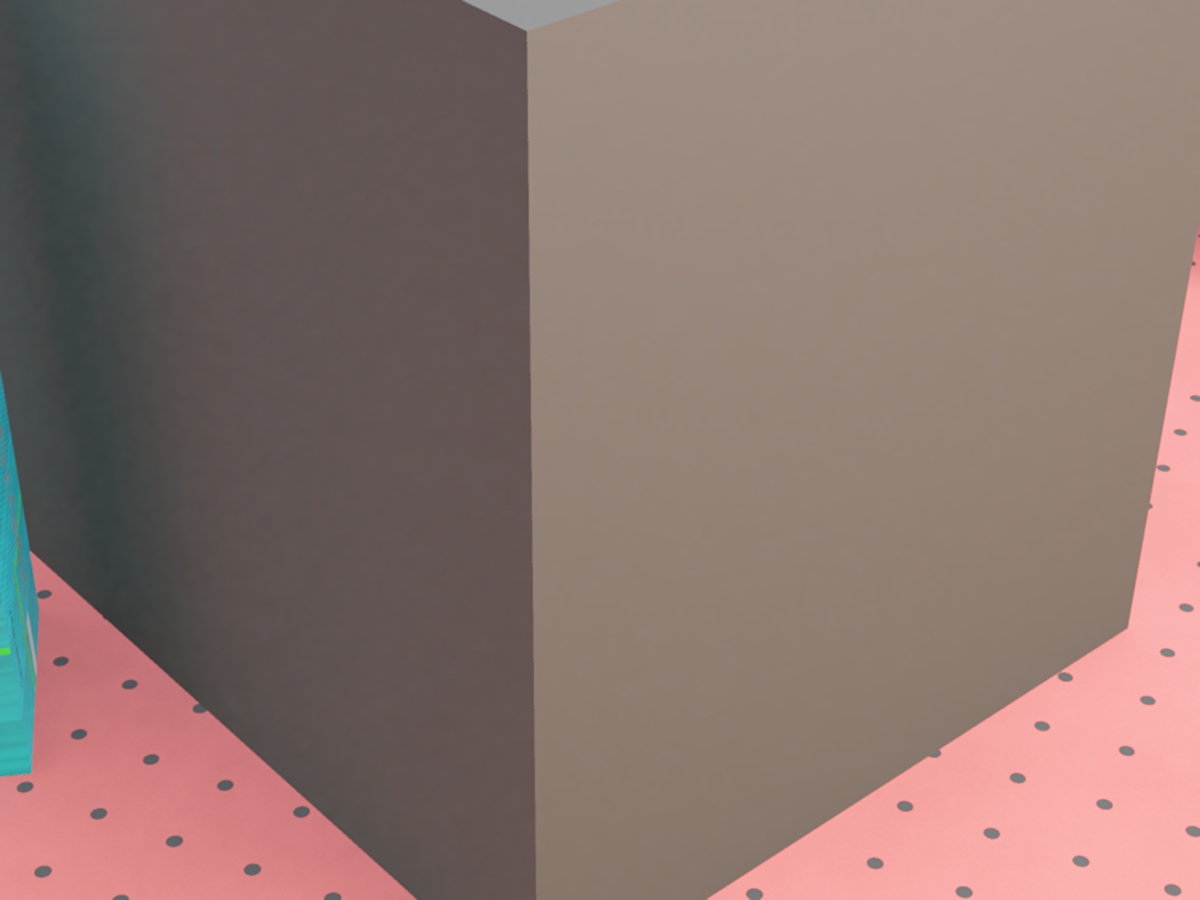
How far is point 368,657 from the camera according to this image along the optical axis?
0.472 meters

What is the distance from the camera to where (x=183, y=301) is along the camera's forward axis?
478 mm

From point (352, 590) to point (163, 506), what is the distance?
0.263 feet

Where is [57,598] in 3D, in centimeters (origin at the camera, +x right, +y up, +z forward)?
(-14.3, -3.9, 58.8)

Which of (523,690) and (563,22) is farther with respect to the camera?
(523,690)

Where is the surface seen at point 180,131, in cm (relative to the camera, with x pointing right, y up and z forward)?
(-8.5, 6.4, 45.1)

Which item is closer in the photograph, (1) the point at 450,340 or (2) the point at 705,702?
(1) the point at 450,340

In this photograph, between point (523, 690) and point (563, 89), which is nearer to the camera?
point (563, 89)

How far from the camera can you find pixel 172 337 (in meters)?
0.489

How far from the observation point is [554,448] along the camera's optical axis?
397mm

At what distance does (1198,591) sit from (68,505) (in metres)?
0.298

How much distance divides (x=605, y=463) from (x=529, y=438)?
22 millimetres

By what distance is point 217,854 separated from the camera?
509mm

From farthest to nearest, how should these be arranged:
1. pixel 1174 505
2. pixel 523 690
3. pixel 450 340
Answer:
pixel 1174 505, pixel 523 690, pixel 450 340

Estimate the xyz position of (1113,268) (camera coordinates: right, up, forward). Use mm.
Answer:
(115, 41, 499)

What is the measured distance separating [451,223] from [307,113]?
1.70 inches

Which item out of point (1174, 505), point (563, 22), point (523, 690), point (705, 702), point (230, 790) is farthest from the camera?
point (1174, 505)

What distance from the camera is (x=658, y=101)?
0.377 meters

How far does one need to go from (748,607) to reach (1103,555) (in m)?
0.134

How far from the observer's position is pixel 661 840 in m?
0.475

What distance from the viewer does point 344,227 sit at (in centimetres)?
41.5

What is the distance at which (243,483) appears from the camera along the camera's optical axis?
48.8cm

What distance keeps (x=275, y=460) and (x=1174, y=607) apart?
0.828 feet
